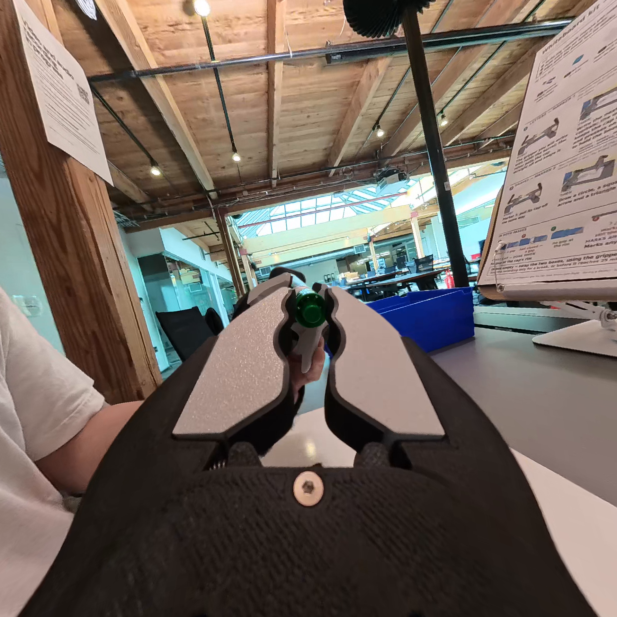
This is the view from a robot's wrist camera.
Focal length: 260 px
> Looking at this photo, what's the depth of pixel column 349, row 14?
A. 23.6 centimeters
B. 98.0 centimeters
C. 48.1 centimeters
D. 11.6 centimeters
B.
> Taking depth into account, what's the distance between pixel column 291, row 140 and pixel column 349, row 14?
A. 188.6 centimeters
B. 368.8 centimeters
B.
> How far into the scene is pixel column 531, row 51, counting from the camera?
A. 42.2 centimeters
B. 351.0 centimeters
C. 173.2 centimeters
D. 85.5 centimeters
B.
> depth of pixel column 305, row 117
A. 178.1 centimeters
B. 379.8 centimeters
B.
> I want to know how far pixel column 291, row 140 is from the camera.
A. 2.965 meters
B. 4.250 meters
B.
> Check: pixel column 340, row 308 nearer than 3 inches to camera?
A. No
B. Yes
A.
